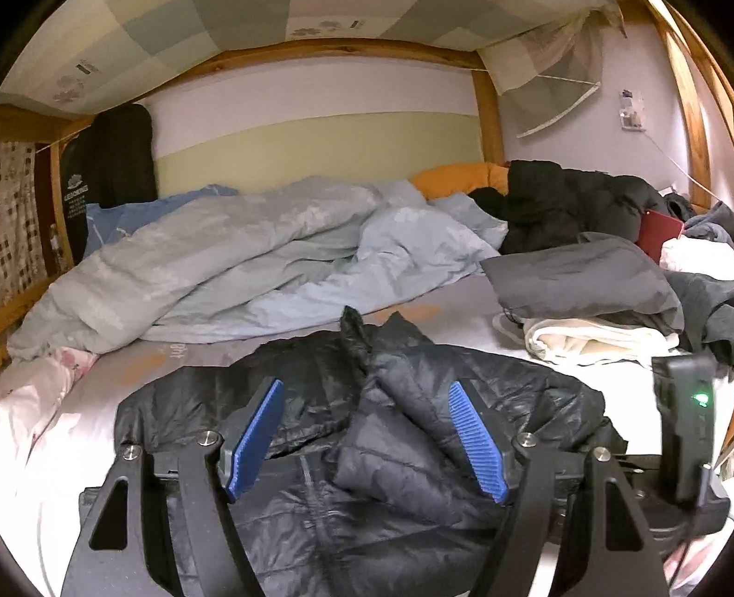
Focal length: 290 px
Distance of pixel (381, 111) from the lens? Roughly is fine.
100 cm
pixel (357, 276) further from lens than pixel (476, 136)
(yes/no)
no
Distance from pixel (476, 136) to pixel (381, 111)? Roughly is fine.
49 cm
please estimate depth for pixel (275, 184)
Roughly is fine.
98 cm
